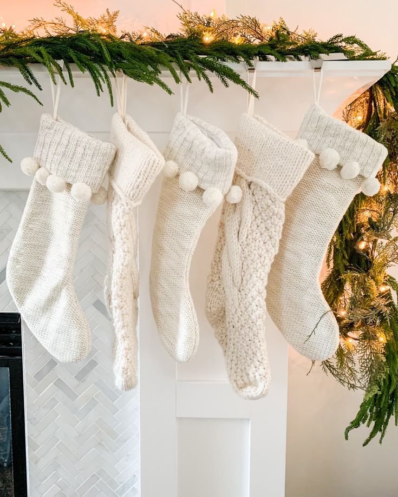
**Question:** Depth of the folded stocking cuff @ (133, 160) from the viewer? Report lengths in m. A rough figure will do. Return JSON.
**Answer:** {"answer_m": 1.2}

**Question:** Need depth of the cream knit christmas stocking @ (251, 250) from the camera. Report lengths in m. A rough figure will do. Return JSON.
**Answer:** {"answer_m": 1.2}

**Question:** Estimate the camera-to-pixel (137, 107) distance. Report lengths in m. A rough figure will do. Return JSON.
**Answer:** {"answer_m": 1.3}

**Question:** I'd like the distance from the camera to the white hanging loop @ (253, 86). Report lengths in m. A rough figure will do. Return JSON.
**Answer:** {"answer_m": 1.2}

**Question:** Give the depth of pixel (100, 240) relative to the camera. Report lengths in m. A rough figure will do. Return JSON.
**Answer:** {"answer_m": 1.4}

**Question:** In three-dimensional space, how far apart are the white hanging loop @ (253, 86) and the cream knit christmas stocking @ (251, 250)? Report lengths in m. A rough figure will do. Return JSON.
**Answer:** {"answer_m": 0.3}

